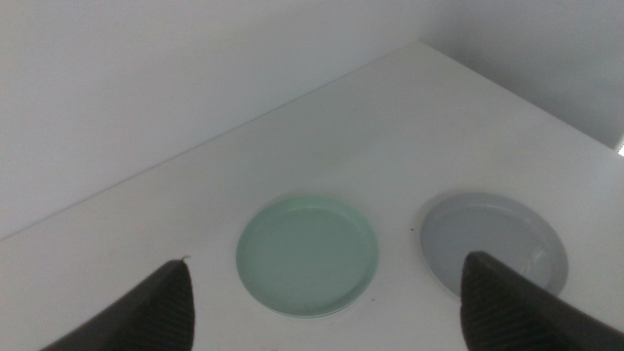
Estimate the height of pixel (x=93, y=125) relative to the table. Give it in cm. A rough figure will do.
12 cm
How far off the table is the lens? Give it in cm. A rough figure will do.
51 cm
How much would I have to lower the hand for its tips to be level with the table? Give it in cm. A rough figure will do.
40 cm
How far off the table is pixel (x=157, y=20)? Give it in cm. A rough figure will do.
23 cm
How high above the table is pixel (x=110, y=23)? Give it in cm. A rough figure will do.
24 cm
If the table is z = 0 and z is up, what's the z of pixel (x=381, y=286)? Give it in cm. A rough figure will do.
0 cm
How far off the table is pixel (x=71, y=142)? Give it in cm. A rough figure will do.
11 cm
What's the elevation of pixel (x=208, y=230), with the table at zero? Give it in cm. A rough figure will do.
0 cm
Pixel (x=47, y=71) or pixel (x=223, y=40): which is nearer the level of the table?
Pixel (x=223, y=40)
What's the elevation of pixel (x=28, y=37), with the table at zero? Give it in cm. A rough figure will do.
26 cm
